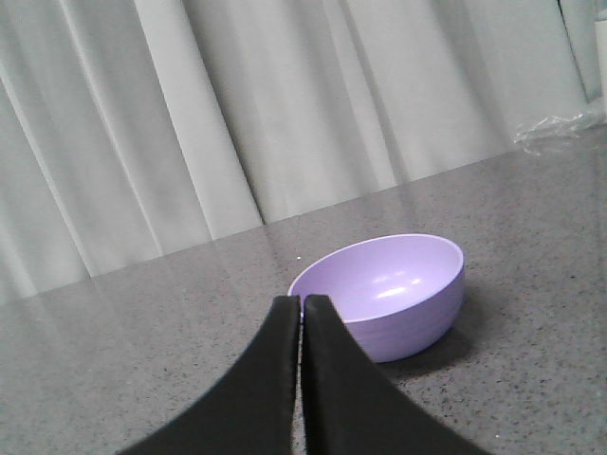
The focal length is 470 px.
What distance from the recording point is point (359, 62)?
0.760 meters

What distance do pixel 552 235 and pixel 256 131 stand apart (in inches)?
19.10

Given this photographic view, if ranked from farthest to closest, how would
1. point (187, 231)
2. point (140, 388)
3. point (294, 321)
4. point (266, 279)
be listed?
point (187, 231) > point (266, 279) > point (140, 388) > point (294, 321)

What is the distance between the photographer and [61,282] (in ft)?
2.799

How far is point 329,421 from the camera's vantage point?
6.7 centimetres

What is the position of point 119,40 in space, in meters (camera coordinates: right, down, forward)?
(-0.286, -0.269, 0.747)

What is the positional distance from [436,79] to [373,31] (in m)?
0.124

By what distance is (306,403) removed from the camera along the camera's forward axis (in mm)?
99

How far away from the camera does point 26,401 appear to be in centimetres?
47.3

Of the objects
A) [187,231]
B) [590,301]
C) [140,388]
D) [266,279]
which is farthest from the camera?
[187,231]

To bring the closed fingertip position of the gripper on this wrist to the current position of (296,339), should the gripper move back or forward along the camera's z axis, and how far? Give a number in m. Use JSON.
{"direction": "back", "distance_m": 0.026}

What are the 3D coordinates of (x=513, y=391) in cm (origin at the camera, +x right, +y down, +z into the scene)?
(12.3, 10.5, 27.9)

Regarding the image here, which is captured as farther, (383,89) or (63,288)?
(63,288)

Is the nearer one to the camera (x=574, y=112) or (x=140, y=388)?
(x=140, y=388)

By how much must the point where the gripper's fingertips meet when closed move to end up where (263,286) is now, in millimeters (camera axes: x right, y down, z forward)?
(-47, 57, 433)

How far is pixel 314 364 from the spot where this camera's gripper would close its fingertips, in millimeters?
31

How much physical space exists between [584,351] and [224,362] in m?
0.276

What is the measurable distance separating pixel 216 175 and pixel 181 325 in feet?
1.047

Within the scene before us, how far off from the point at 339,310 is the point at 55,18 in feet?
2.174

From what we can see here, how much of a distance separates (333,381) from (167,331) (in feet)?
1.570

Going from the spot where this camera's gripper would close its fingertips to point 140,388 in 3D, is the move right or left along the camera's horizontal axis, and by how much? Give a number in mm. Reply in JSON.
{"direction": "left", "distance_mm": 144}

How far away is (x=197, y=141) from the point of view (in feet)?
2.514

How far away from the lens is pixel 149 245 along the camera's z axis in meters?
0.839

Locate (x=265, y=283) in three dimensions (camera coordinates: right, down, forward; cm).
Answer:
(-4.5, 8.4, 55.8)

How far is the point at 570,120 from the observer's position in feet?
2.450

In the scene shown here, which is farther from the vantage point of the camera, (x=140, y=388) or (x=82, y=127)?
(x=82, y=127)

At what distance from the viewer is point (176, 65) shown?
0.734 meters
